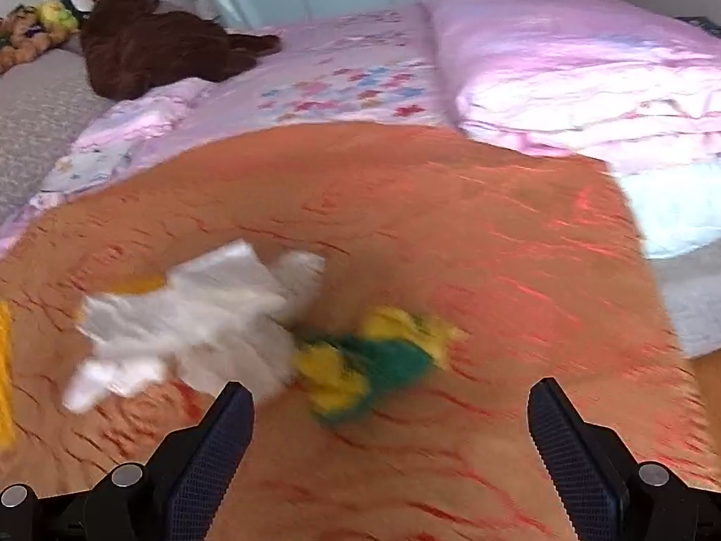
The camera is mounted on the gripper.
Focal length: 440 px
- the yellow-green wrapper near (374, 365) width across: 3.2 centimeters
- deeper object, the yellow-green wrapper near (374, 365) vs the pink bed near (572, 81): the pink bed
